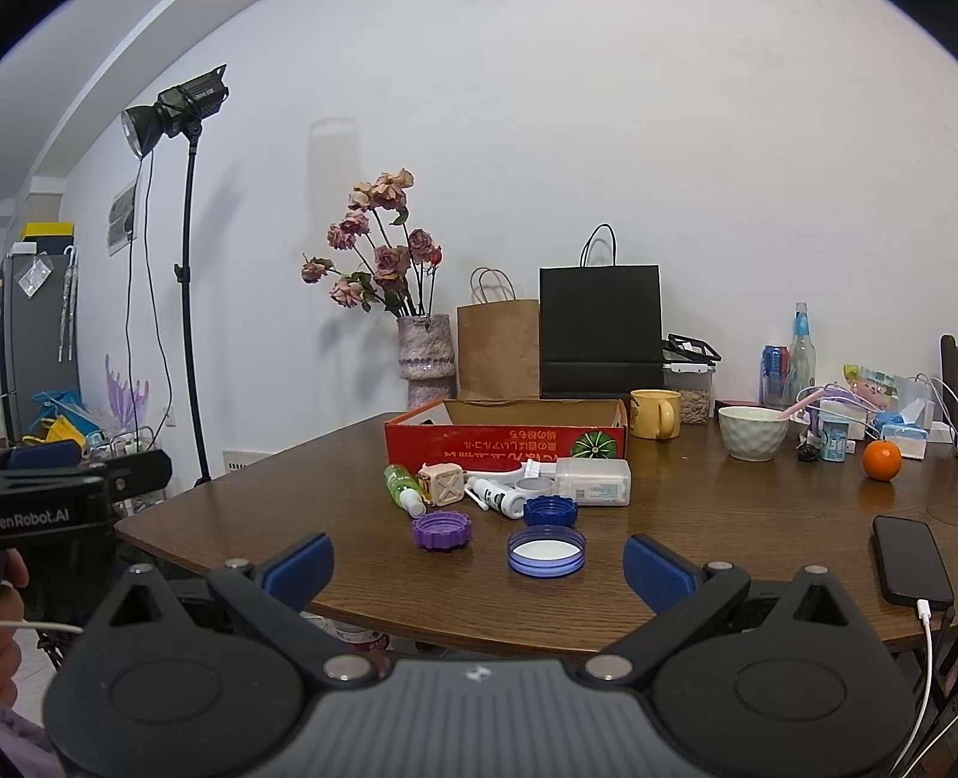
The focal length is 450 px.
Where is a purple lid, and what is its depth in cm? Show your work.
Pixel: (443, 528)
Edges: (412, 530), (471, 530)
Span in pixels = 471 − 412 = 59 px
Physical span ≈ 5.3 cm
Distance = focal length × physical span ÷ span in pixels = 450 × 5.3 ÷ 59 = 40.4 cm
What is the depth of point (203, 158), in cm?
125.8
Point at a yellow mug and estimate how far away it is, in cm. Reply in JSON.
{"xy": [653, 414], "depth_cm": 73.4}
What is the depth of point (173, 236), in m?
1.385
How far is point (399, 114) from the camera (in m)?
0.997
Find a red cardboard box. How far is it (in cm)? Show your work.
Pixel: (477, 435)
Edges: (385, 437), (626, 433)
Span in pixels = √((626 − 385)² + (437 − 433)²) = 241 px
Physical span ≈ 32.6 cm
Distance = focal length × physical span ÷ span in pixels = 450 × 32.6 ÷ 241 = 60.9 cm
